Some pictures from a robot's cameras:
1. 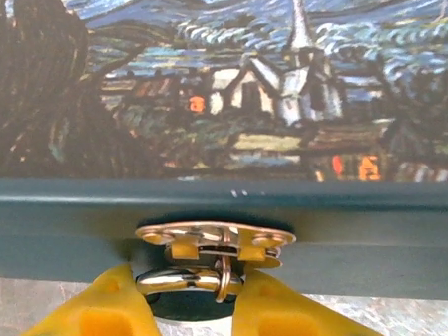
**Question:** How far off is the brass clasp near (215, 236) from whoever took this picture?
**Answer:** Its depth is about 6.8 cm.

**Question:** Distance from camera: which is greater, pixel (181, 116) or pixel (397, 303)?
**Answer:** Pixel (397, 303), it's more distant.

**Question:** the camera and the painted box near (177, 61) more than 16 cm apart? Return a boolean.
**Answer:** false

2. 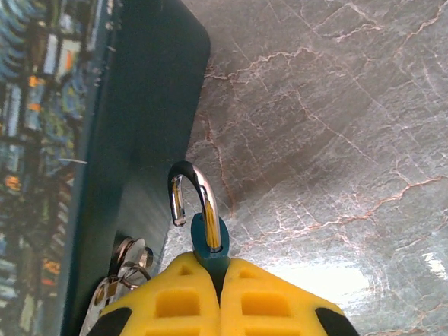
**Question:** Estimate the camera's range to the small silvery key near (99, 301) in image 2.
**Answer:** It's about 7.1 cm away.

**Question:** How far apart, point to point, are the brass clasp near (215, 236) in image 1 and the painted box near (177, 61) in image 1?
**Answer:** 3.1 cm

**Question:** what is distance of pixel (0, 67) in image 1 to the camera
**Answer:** Pixel (0, 67) in image 1 sits about 7.0 cm away.

